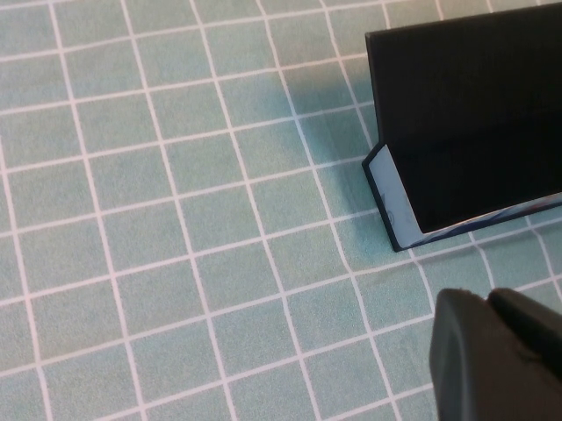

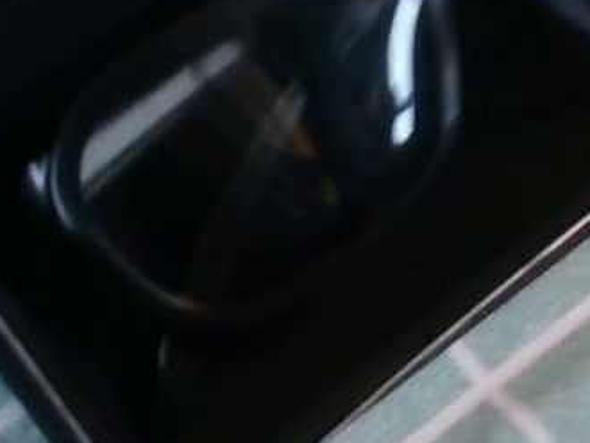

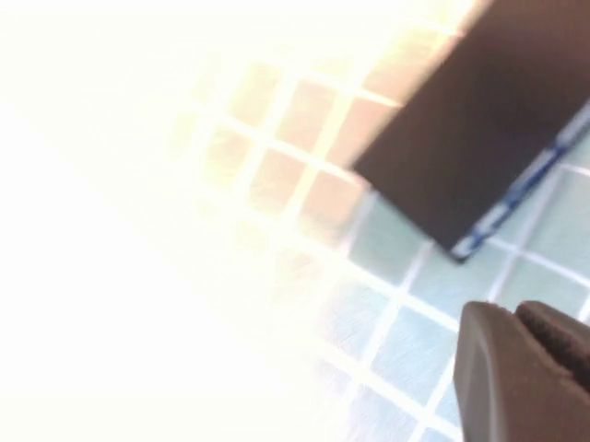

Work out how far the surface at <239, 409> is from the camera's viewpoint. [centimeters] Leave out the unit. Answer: 32.5
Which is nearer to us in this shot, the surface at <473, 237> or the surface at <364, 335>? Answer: surface at <473, 237>
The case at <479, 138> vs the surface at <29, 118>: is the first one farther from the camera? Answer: no
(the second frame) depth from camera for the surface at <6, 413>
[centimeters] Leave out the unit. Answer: 15.4
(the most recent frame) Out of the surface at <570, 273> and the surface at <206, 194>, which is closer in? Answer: surface at <570, 273>
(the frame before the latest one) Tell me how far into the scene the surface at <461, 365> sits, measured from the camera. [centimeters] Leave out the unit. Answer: 16.3
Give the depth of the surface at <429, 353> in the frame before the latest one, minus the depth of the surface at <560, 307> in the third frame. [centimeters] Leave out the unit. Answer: -9.7
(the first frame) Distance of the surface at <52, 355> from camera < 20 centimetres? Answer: no
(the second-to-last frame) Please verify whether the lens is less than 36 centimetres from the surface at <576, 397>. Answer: yes
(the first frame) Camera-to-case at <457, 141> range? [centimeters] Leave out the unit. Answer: 32.2
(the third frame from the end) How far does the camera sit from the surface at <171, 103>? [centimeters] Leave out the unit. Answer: 35.4
